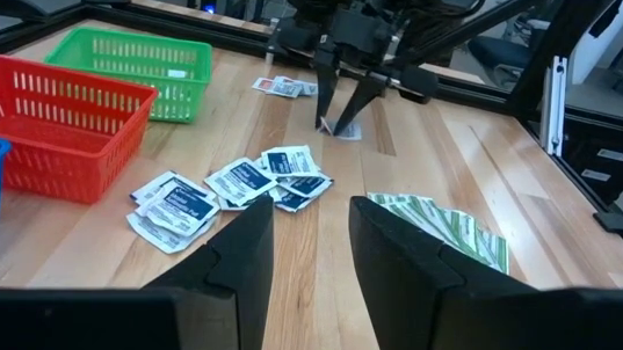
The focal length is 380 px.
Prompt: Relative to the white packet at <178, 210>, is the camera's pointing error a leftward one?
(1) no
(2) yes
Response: (1) no

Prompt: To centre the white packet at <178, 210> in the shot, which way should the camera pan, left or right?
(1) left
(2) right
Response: (1) left

